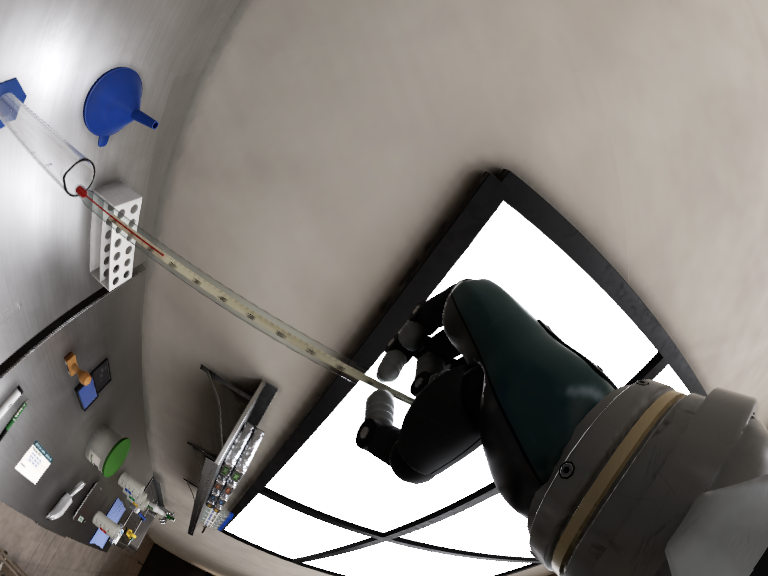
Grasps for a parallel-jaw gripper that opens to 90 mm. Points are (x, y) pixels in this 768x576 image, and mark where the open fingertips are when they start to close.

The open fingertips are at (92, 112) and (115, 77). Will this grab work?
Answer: No

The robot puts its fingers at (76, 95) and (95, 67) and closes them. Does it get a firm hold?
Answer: No

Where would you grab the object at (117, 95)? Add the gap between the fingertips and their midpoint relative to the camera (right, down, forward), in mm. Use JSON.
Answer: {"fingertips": [[130, 129], [148, 101]], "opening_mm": 45, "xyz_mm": [-334, -236, 284]}

